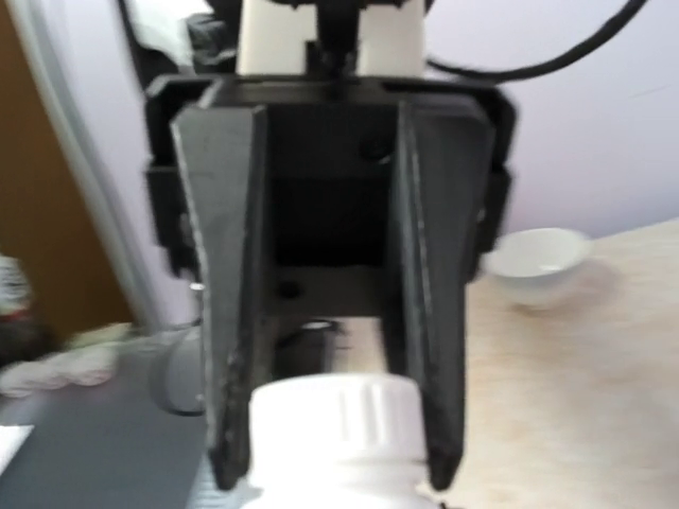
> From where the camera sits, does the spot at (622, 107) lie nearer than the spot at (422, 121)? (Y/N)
N.
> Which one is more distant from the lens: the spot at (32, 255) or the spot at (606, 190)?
The spot at (32, 255).
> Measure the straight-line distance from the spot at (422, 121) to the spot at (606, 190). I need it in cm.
72.4 centimeters.
